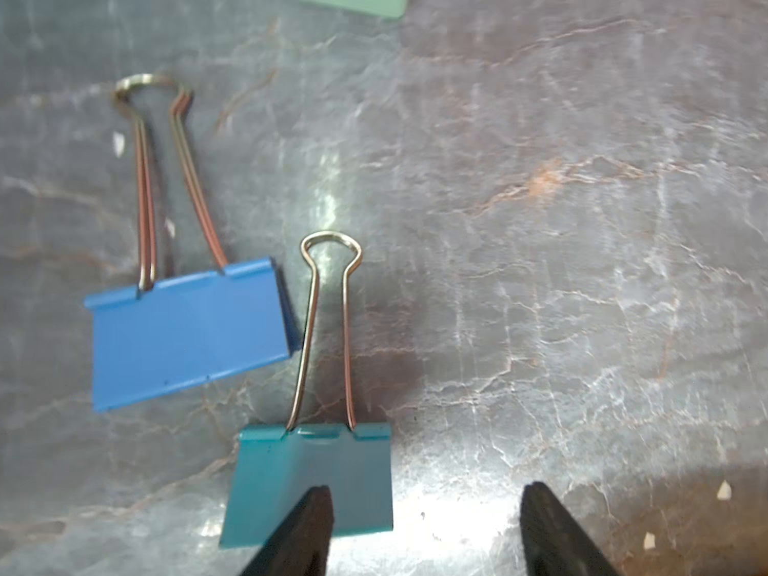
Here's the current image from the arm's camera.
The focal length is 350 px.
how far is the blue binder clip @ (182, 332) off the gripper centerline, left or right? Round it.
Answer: Roughly 3 inches left.
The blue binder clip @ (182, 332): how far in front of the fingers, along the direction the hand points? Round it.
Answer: Approx. 1 inch.
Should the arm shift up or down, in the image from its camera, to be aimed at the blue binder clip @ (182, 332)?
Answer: Up, in the camera frame.
